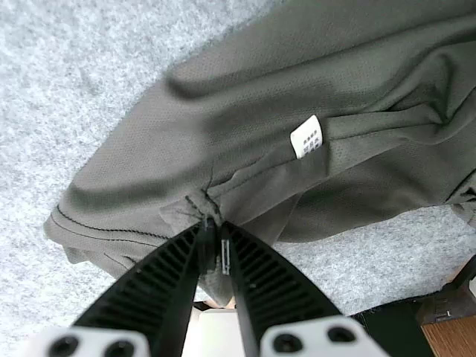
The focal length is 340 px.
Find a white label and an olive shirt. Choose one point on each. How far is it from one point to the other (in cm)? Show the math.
White label: at (306, 137), depth ≈ 16.7 cm
Olive shirt: at (297, 67), depth ≈ 15.4 cm
Gap in the image plane ≈ 3.1 cm
Depth gap = 16.7 - 15.4 = 1.3 cm
Total distance = √(gap in the image plane² + depth gap²) = √(3.1² + 1.3²) = 3.4 cm
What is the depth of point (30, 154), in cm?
19.7
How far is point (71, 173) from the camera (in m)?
0.204
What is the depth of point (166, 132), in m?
0.171
